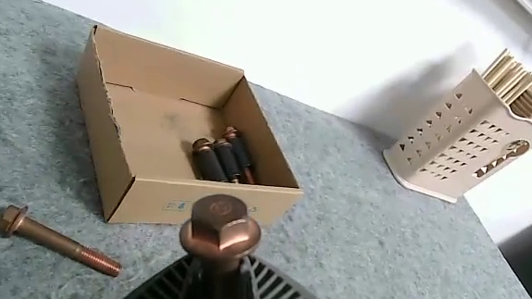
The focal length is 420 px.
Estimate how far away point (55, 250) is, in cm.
25.0
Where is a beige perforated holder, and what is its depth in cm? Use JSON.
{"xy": [471, 136], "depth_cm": 53.1}
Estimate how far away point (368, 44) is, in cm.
52.8
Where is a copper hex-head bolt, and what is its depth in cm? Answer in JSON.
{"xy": [220, 233], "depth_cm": 10.0}
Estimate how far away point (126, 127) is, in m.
0.35
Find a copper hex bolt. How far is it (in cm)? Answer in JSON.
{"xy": [15, 221], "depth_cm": 23.5}
